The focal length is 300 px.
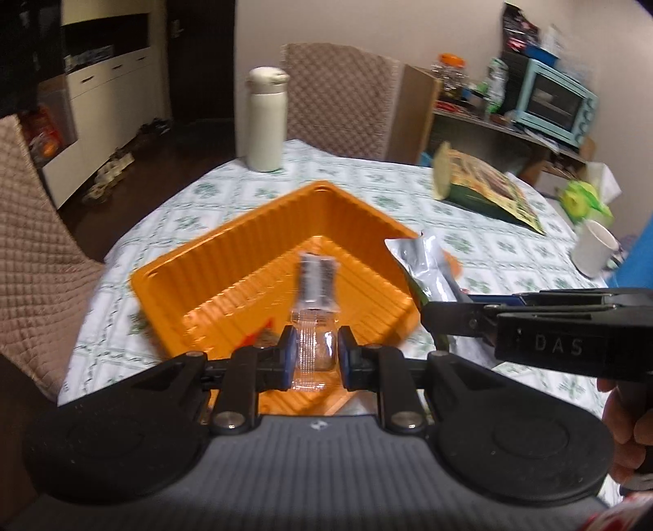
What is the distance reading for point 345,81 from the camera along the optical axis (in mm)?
985

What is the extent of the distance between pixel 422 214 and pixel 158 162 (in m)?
2.193

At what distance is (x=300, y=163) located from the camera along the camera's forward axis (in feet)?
1.859

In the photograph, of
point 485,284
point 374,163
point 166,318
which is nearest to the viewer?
point 166,318

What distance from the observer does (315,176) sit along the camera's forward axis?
20.93 inches

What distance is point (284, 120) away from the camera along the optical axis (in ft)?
1.618

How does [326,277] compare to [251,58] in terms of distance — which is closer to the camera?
[326,277]

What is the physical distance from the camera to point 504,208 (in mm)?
485

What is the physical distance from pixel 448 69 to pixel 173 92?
8.783 ft

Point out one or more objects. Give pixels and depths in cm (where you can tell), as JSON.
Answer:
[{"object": "orange tray", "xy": [228, 253], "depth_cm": 31.9}, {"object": "white bottle", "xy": [265, 118], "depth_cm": 46.7}, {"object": "silver packet", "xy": [424, 266], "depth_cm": 20.0}, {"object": "small clear-wrapped snack", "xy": [312, 351]}, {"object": "dark wrapped bar", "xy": [319, 282], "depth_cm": 32.2}, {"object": "large green snack bag", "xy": [486, 188], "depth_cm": 49.9}]

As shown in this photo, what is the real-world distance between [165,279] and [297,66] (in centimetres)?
98.4

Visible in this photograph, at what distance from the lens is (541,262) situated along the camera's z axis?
1.394ft

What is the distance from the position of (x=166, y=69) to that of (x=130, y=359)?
123.20 inches

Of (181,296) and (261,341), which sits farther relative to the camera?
(181,296)

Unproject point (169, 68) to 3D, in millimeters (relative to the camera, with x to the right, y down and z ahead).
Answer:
(-1477, -1886, 2323)

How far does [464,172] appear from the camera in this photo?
51.5cm

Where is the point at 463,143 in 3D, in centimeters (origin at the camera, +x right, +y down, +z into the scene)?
(72.2, -56.9, 131.5)

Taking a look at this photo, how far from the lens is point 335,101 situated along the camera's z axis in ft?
3.388
